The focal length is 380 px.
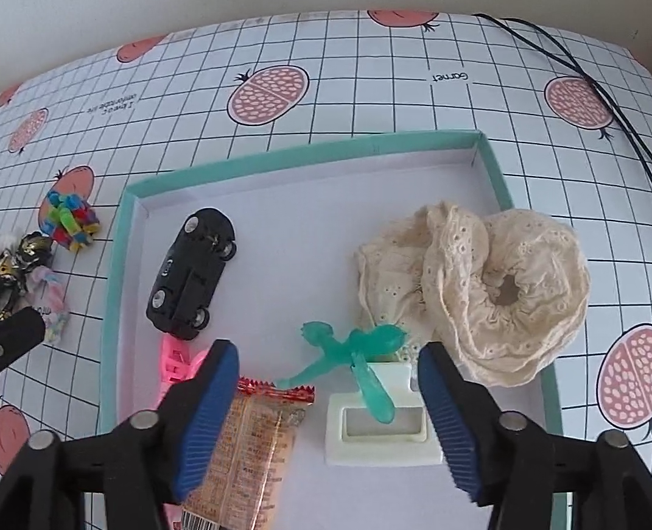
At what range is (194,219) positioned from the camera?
0.195 meters

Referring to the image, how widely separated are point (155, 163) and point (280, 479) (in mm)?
239

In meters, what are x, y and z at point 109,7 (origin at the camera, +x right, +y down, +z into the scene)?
(-0.289, -0.339, 0.346)

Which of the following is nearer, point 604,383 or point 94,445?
point 94,445

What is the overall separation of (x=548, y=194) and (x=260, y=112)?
0.707 feet

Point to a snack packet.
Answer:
[251,465]

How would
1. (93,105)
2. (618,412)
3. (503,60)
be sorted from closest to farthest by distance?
(618,412) → (503,60) → (93,105)

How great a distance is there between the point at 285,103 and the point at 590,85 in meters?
0.267

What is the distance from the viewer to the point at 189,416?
0.255ft

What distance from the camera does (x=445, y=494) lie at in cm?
15.7

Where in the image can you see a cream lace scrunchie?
[500,281]

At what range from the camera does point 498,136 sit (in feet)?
0.761

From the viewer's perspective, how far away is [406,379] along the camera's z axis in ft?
0.505

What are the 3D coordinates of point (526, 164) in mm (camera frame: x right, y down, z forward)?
(136, -67, 221)

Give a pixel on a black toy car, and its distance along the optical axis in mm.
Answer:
[190,270], 193 mm

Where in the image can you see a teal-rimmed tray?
[121, 245]

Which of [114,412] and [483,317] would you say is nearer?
[483,317]

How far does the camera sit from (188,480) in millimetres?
68

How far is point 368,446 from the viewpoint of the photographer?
0.475 ft

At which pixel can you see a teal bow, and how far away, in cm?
(360,350), 15.6 cm

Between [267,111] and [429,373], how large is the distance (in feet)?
0.769

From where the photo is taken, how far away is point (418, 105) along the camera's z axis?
0.819 feet
